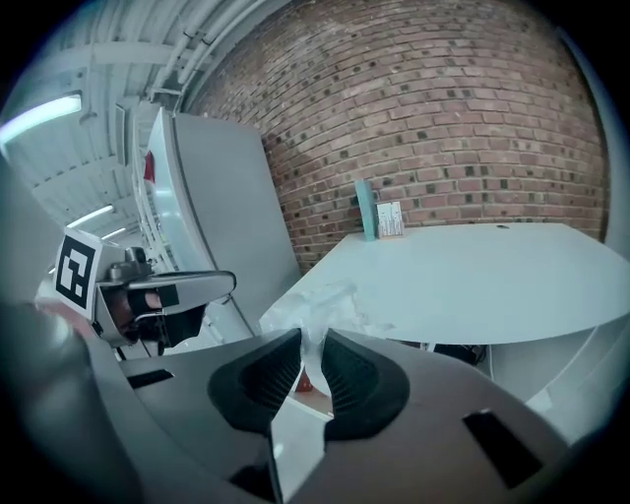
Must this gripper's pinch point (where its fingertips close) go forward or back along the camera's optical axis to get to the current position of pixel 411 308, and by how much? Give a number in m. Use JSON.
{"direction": "forward", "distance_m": 0.116}

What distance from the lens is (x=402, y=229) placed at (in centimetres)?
51.8

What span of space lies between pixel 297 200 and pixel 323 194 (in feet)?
0.556

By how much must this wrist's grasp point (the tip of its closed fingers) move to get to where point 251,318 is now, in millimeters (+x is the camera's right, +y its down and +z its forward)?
(-280, 238, 520)

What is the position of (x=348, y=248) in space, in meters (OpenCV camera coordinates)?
(0.139, -0.027, 0.575)

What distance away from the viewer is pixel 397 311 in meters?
0.229

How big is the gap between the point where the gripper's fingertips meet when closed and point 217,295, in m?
0.092

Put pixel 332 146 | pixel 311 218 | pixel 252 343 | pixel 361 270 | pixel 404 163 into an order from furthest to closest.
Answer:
pixel 311 218 > pixel 332 146 > pixel 404 163 > pixel 361 270 > pixel 252 343

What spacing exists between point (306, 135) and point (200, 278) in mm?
833

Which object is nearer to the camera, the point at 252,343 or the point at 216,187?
the point at 252,343

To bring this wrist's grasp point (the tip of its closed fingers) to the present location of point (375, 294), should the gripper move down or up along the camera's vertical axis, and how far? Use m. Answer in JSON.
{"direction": "down", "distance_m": 0.028}

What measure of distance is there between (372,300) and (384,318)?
0.051 m

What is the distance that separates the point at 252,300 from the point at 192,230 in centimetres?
38.9

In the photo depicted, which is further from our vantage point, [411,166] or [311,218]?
[311,218]

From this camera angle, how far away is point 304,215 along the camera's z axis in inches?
33.79

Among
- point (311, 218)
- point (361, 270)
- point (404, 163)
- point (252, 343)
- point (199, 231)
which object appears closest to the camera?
point (252, 343)

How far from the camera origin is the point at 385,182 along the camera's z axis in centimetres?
58.8

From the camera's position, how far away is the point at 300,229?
0.915 metres

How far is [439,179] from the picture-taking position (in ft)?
1.542

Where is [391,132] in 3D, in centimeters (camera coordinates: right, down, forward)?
(32.9, -52.2, 48.0)

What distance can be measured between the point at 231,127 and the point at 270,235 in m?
0.591

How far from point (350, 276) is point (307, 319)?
0.951ft

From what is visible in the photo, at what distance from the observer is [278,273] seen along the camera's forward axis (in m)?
0.799

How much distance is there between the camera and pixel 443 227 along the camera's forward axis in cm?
50.6

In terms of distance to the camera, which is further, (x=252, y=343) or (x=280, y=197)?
(x=280, y=197)

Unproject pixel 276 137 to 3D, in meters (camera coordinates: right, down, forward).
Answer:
(-0.218, -0.687, 0.716)

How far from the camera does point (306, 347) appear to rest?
10.4cm
